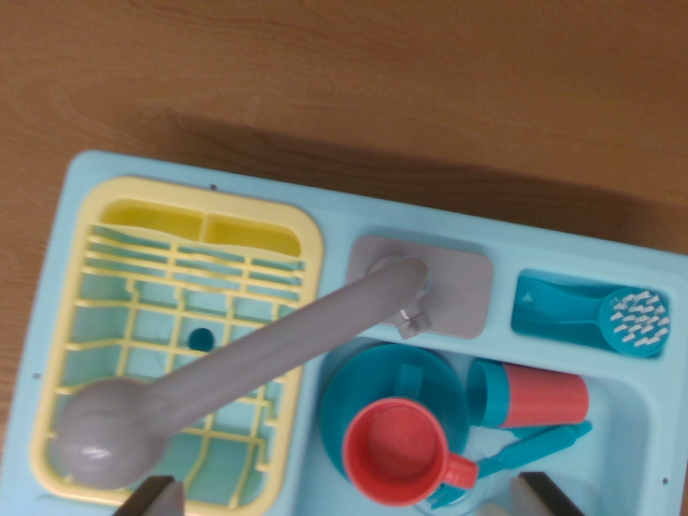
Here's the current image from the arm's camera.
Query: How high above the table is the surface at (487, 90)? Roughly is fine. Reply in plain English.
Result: It's 0 cm up.
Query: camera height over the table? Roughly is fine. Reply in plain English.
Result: It's 49 cm up.
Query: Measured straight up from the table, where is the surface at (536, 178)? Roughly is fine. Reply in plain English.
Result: Its height is 0 cm.
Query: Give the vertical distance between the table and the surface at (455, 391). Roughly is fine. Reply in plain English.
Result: Its height is 5 cm.
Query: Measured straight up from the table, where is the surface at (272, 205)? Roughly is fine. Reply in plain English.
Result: Its height is 10 cm.
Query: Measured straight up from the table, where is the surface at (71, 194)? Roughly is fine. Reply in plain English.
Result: It's 9 cm up.
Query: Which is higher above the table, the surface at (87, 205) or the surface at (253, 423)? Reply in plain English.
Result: The surface at (87, 205) is higher.
